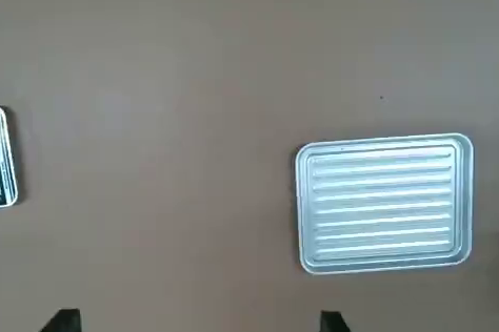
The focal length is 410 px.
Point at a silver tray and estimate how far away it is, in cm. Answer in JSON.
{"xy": [385, 203], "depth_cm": 60.6}
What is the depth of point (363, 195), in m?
0.605
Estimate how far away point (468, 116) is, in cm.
59.0
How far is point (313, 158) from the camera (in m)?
0.590
